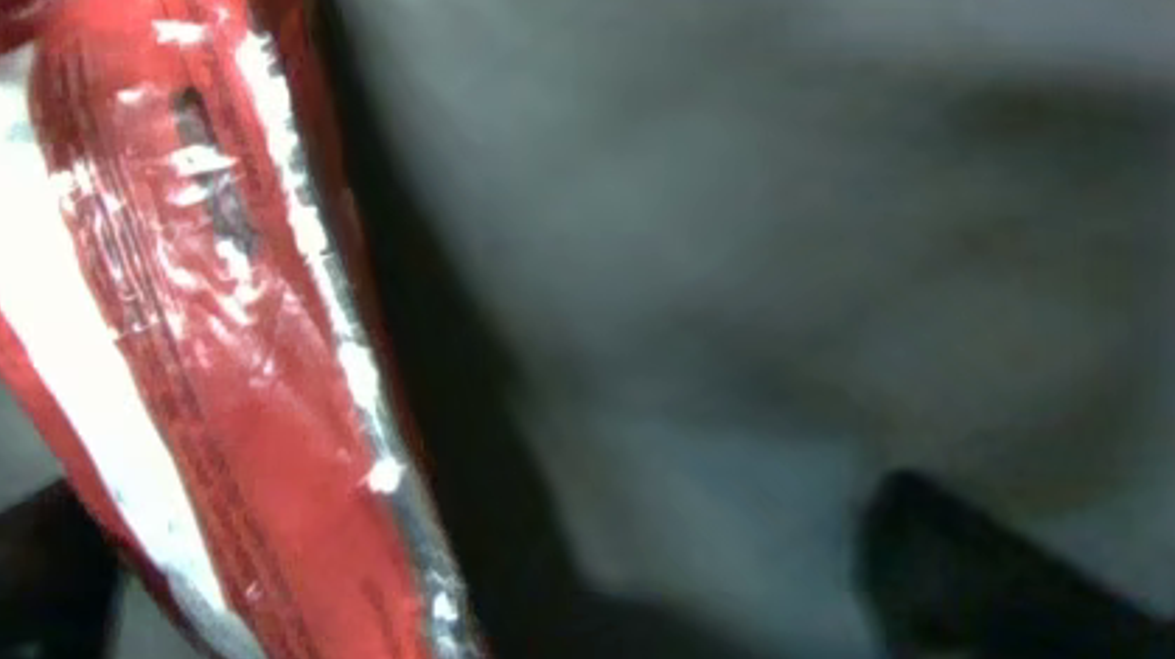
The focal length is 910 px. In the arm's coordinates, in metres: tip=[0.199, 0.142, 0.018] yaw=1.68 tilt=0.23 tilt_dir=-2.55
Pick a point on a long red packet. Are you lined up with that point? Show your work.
Long red packet: pixel (54, 88)
Spot straight below the gripper: (480, 522)
Gap right in the image ≈ -0.031 m
Gap up in the image ≈ 0.048 m
Image right, in the arm's axes = (cos(yaw), sin(yaw)) = (cos(1.68), sin(1.68)) = (-0.109, 0.994)
Image up, in the arm's axes = (-sin(yaw), cos(yaw)) = (-0.994, -0.109)
Move = gap right × image right + gap up × image up = -0.031 × (-0.109, 0.994) + 0.048 × (-0.994, -0.109) = (-0.044, -0.036) m
New position = tip + move = (0.199, 0.142) + (-0.044, -0.036) = (0.155, 0.106) m
Length of the move = √((-0.044)² + (-0.036)²) = 0.057 m
Lined up (within 0.02 m)? 0.057 ≥ 0.02, so no
